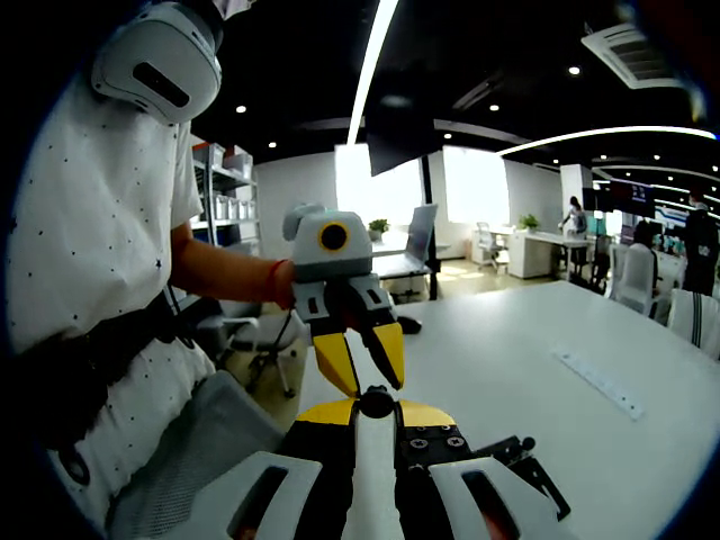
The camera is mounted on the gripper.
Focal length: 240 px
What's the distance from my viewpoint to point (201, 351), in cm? Estimated at 26.4 cm.
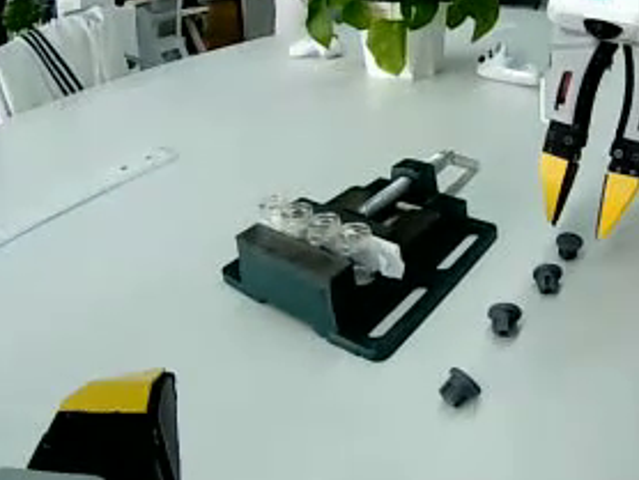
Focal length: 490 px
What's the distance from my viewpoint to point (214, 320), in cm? Estimated at 30.1 cm.
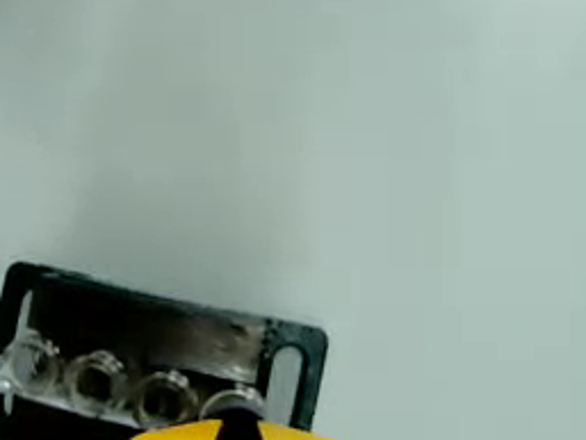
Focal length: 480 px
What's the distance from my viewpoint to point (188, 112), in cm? Estimated at 21.0 cm.
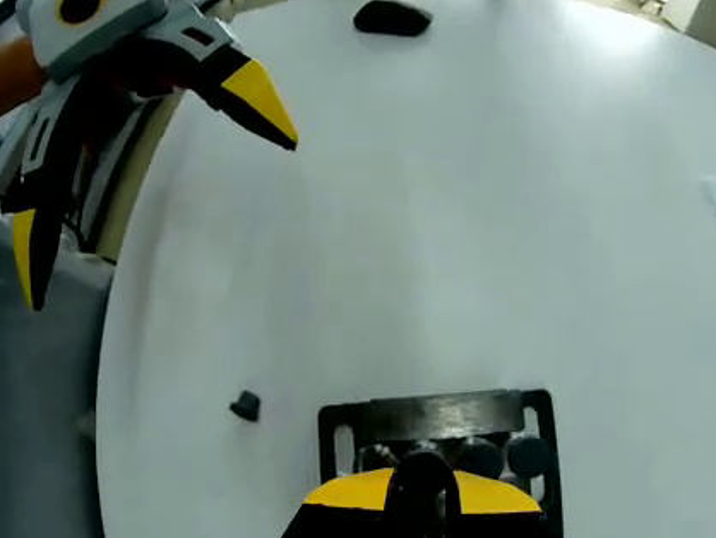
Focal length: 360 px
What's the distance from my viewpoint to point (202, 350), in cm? Estimated at 23.4 cm.
